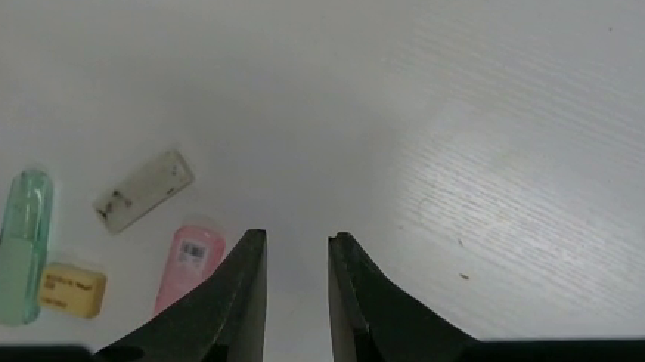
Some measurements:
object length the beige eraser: 0.034 metres
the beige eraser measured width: 0.023 metres
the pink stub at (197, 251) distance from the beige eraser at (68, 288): 0.075 metres
